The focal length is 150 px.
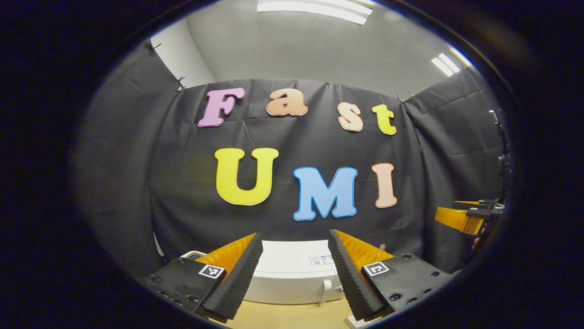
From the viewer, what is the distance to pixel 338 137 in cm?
82.7

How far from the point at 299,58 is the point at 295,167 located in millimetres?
2034

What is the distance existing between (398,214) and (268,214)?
0.825m

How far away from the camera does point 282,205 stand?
71.6cm

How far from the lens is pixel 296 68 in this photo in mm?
1807

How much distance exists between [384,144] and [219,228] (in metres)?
1.164

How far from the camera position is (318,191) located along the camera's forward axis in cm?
74.5

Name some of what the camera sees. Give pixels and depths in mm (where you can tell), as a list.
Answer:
- white microwave oven (292, 274): 332 mm
- small white handle (326, 288)

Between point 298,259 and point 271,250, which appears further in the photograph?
point 271,250

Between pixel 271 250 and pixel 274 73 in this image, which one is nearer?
pixel 271 250

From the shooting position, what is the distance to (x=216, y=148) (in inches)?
29.40

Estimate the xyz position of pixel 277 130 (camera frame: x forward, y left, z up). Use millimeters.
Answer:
(816, 86, 247)

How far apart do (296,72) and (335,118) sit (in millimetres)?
1743

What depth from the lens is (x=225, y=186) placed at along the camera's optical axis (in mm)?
693

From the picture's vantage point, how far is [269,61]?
1.692 meters

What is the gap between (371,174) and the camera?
2.588ft

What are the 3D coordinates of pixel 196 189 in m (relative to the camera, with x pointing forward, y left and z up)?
(0.657, 0.514, -0.133)

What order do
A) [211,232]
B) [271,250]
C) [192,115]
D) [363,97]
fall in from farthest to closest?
[363,97] → [192,115] → [211,232] → [271,250]
